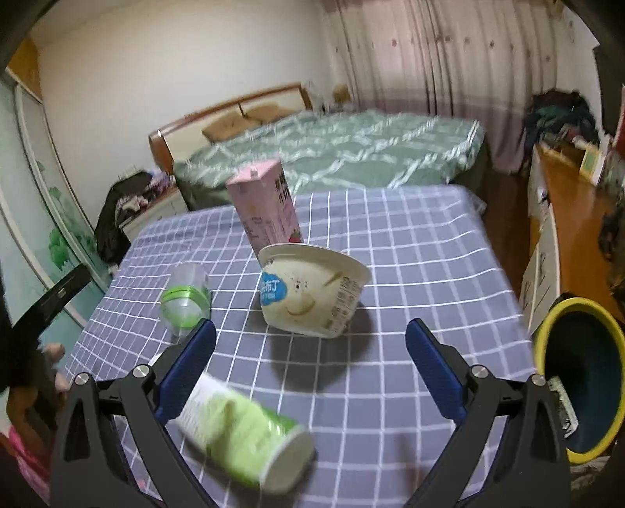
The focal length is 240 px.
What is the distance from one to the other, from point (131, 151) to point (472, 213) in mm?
2366

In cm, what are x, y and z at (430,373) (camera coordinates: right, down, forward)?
(4.8, 4.7, 7.8)

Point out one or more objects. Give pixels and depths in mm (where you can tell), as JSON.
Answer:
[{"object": "counter", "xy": [410, 250], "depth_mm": 252}, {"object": "white pudding cup", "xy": [312, 289], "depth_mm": 156}, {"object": "green-and-white bottle", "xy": [242, 434], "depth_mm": 100}, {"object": "yellow-rimmed bin", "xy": [577, 375]}, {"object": "green band", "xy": [185, 299]}, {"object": "pink milk carton", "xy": [265, 208], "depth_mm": 212}]

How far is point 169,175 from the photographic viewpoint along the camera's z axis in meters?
1.78

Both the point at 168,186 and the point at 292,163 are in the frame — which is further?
the point at 168,186

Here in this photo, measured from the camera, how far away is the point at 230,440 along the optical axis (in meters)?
0.10

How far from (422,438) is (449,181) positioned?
874 mm

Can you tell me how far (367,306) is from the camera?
8.42 inches

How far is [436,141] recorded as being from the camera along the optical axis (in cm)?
103.6

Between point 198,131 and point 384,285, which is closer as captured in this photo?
point 384,285

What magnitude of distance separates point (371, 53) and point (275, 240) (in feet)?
10.38

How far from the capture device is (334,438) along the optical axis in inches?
5.15

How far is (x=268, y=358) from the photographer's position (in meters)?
0.20

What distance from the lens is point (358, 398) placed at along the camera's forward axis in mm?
151

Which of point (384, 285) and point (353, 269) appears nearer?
point (353, 269)

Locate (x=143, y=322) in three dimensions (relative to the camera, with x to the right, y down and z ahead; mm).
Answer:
(-223, 90, 256)

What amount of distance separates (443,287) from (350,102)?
3315 mm

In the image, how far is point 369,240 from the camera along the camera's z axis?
0.28 meters
